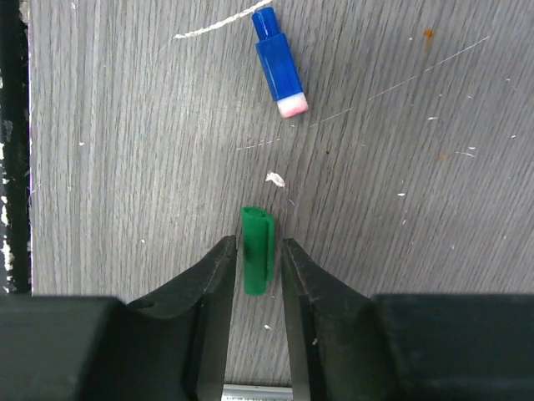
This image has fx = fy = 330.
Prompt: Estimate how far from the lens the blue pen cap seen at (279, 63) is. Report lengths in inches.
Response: 4.8 inches

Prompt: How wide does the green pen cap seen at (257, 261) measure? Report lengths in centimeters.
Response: 1.4 centimeters

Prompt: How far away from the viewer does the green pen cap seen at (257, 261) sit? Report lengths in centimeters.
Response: 15.3 centimeters

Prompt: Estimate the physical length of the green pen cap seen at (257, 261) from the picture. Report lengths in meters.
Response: 0.044 meters

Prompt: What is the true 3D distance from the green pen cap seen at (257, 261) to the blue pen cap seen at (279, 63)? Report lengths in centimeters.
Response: 8.5 centimeters

